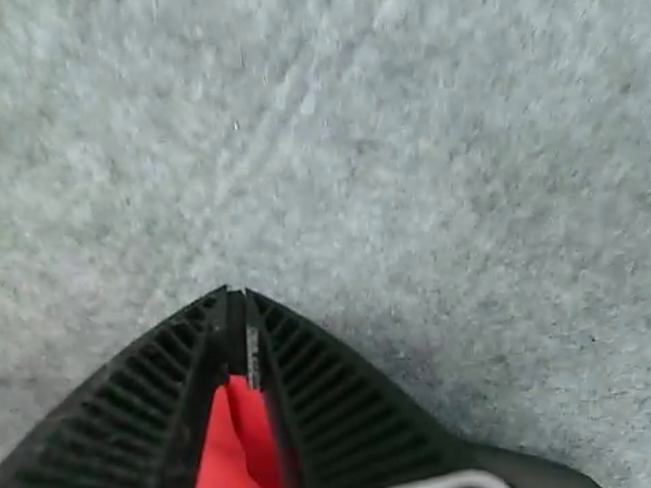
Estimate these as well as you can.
### Who's closer to the camera, point (x=253, y=92) or point (x=36, y=473)?
point (x=36, y=473)

### how much deeper in the frame is point (x=150, y=106) than point (x=143, y=479)
(in centimeters)
about 9.9 cm

### Between point (x=460, y=370) and point (x=96, y=10), which is at greater depth?
point (x=460, y=370)

### What's the camera's distance to point (x=592, y=164) in centimeters?
about 18.7 cm

### Compute the norm of the vector from point (x=96, y=10) to point (x=592, y=164). (in centimeters)
about 14.8 cm

